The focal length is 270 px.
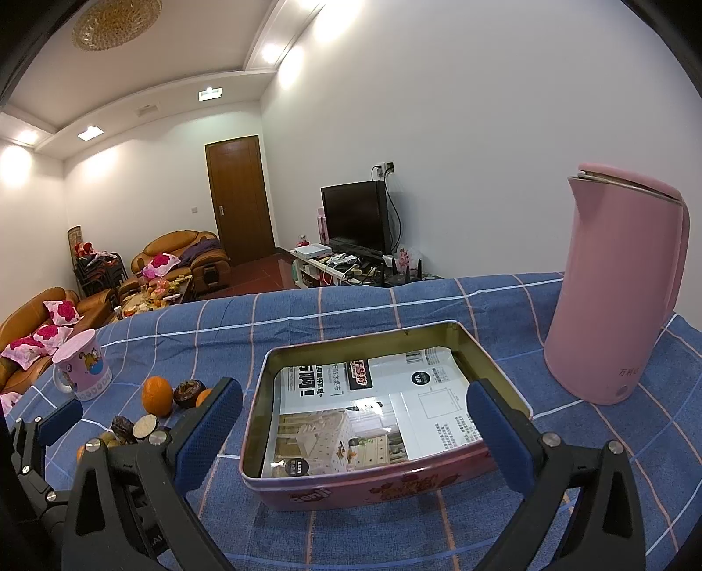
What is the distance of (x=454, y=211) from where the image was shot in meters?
1.217

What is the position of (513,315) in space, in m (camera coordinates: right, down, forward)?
(0.198, 0.016, 0.293)

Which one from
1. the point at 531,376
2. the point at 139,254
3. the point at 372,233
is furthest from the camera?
the point at 139,254

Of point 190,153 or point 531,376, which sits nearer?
point 531,376

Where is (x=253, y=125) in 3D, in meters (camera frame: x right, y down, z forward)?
(-1.661, -2.949, 3.556)

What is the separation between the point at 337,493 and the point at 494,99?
1.298 metres

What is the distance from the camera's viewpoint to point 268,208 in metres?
4.181

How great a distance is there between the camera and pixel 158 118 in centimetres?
264.1

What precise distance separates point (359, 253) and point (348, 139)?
92.7 cm

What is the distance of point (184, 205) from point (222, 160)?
95.0 centimetres

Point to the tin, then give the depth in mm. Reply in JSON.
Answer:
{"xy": [382, 481], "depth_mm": 135}

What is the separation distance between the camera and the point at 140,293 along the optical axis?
1886 mm

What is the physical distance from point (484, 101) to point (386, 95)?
72.4cm

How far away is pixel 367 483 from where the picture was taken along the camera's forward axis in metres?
0.134

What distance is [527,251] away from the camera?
930mm

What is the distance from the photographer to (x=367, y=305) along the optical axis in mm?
322

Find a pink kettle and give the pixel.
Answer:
[614, 286]

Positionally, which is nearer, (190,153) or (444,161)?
(444,161)

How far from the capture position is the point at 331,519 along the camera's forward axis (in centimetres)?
14.0
